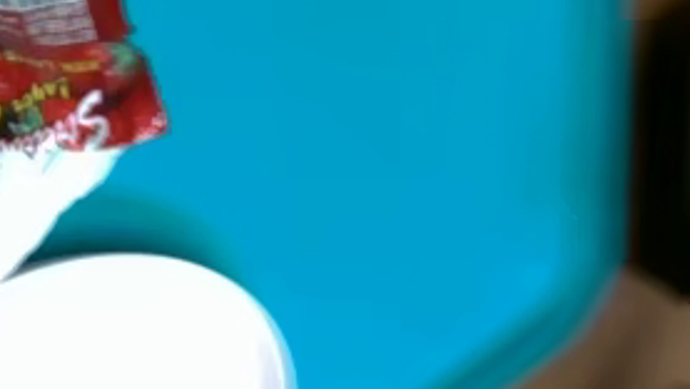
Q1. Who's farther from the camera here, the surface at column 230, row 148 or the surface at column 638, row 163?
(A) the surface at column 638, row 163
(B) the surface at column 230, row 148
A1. A

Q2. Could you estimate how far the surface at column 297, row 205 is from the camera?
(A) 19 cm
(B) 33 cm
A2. B

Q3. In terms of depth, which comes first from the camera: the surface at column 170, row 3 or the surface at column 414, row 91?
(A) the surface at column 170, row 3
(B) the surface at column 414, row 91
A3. A

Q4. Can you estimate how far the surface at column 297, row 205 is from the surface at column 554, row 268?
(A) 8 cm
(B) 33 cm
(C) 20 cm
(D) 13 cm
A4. C

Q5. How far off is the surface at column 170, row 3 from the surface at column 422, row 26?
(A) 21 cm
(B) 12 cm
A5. B

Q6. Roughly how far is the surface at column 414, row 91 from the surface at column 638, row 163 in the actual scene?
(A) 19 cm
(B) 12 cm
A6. A

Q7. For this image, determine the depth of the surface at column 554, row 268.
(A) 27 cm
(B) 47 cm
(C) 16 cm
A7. B

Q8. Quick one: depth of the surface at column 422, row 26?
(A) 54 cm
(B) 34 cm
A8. B

